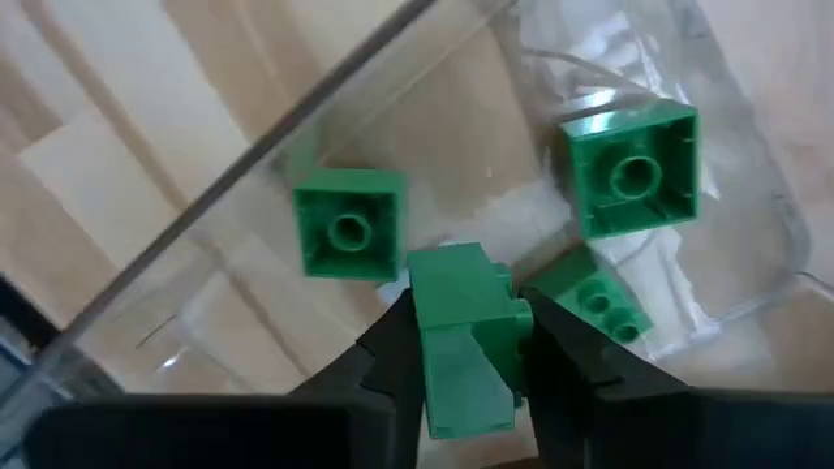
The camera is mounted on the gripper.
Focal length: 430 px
Does the green block near (459, 343) have a width larger than 44 millimetres? Write 1 for yes and 0 for no.

0

Next: overall length of the green block near (459, 343). (in millimetres)

About 47 millimetres

